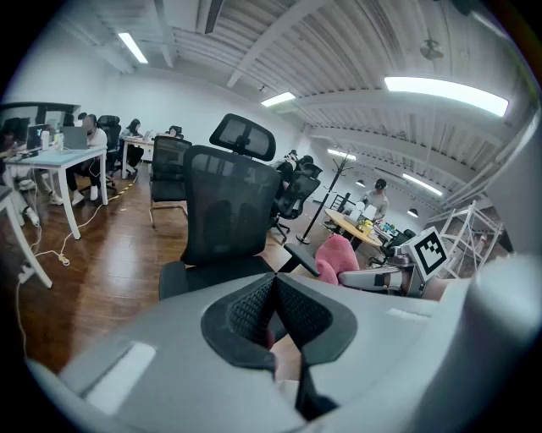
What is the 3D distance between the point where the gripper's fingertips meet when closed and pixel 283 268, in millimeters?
642

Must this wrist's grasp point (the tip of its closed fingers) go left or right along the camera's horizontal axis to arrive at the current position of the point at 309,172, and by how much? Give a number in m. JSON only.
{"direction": "right", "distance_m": 0.462}

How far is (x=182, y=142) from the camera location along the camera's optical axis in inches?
48.50

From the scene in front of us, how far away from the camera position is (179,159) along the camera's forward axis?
127.8 cm

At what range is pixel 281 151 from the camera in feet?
13.301

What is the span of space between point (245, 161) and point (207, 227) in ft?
1.152

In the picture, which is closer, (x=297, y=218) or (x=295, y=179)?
(x=295, y=179)

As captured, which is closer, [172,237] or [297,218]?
[172,237]

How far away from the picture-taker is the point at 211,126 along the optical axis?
2790 millimetres

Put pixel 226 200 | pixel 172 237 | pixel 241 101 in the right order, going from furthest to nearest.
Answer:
pixel 241 101 → pixel 172 237 → pixel 226 200

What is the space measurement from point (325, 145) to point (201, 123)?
4.242 metres

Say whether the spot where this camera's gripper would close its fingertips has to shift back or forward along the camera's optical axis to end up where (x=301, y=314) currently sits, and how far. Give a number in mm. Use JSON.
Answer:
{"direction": "back", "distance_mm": 36}

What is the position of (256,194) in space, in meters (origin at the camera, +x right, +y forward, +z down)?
(-0.080, 0.641, -0.102)

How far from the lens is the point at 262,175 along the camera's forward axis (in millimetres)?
644

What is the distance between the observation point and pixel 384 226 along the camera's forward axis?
8.936 ft

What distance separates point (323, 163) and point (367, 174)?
186.9 centimetres

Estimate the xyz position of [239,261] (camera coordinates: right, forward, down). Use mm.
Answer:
(-185, 688, 266)

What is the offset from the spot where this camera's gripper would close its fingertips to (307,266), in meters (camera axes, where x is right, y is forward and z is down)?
(0.154, 0.432, 0.181)

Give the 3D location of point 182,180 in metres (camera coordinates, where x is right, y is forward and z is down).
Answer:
(-1.131, 1.400, -0.438)

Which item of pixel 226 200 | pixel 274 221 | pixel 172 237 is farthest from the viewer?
pixel 274 221

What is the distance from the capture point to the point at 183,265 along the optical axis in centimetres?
33.8

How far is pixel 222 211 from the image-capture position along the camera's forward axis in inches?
21.80

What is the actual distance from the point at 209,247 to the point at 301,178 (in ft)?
4.398

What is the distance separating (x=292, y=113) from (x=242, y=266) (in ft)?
15.737

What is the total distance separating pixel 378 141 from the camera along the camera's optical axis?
2.290 metres

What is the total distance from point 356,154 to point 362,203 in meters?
3.694

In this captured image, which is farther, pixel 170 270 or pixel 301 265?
pixel 301 265
